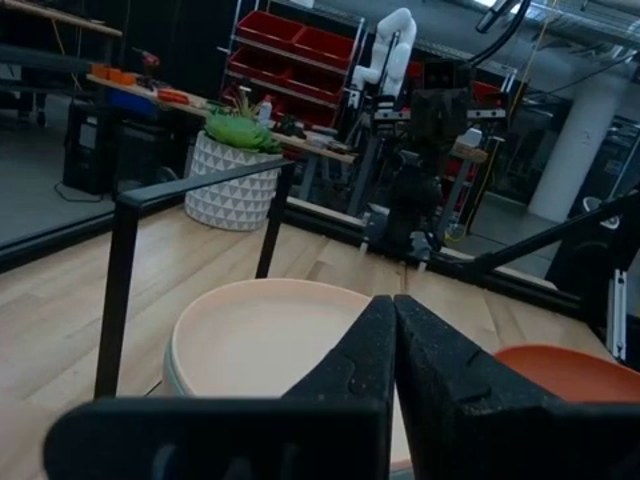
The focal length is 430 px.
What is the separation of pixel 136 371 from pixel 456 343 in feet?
1.117

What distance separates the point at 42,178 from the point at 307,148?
5.520ft

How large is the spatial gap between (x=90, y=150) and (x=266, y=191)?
249.1 cm

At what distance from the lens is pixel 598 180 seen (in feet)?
13.236

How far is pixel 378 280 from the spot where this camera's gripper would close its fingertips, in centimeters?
55.6

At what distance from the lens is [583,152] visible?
3.942 m

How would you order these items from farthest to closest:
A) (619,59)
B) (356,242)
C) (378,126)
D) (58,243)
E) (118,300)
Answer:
(619,59) > (356,242) > (378,126) > (58,243) > (118,300)

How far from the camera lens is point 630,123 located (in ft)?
12.967

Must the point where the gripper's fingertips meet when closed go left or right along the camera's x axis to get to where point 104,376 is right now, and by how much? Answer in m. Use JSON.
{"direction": "left", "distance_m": 0.131}

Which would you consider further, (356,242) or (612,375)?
(356,242)

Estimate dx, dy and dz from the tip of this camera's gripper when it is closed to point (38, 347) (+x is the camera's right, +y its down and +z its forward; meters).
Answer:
(-0.237, 0.063, 0.243)

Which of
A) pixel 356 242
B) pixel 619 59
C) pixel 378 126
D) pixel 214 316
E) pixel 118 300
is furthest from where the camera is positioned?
pixel 619 59

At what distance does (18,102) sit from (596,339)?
4335mm

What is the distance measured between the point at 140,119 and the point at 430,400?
2.967 m

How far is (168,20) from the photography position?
3752 mm

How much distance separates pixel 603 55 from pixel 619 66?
18.3 cm

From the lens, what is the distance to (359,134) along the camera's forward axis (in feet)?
8.623

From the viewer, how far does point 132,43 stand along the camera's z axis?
3735 mm

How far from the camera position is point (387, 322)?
0.087m

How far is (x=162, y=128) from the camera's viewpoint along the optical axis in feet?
8.847

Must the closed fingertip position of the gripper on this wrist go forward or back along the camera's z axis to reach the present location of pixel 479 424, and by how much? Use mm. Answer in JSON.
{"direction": "back", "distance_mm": 58}

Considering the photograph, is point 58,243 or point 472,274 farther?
point 472,274

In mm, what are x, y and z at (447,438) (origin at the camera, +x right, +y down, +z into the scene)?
(19, 29, 61)

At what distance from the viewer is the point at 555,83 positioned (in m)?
4.027

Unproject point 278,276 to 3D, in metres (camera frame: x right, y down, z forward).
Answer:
(-0.054, 0.049, 0.580)

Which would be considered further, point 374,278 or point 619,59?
point 619,59

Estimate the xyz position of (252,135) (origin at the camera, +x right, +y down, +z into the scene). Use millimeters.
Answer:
(-96, -152, 640)
